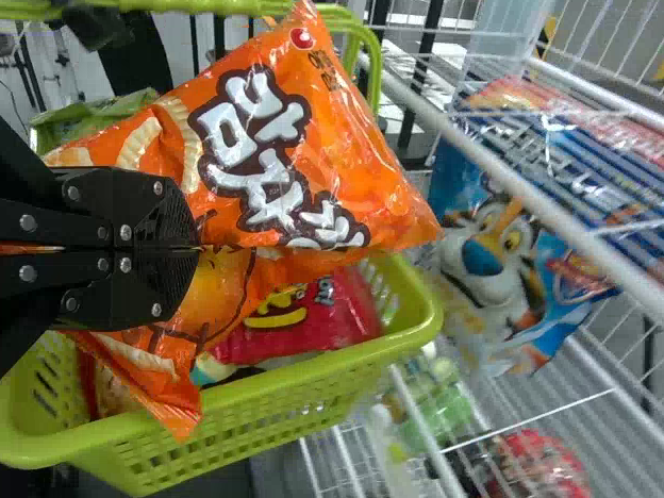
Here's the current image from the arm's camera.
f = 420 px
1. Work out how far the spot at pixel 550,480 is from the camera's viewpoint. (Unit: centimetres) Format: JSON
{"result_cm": 45.9}
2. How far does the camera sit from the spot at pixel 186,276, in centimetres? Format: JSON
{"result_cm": 16.1}
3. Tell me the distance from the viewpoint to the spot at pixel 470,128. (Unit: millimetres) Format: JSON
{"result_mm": 470}
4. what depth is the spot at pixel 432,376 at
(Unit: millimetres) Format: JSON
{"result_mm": 729}
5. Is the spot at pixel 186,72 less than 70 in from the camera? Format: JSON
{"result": false}
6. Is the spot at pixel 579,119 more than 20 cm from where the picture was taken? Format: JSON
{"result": true}
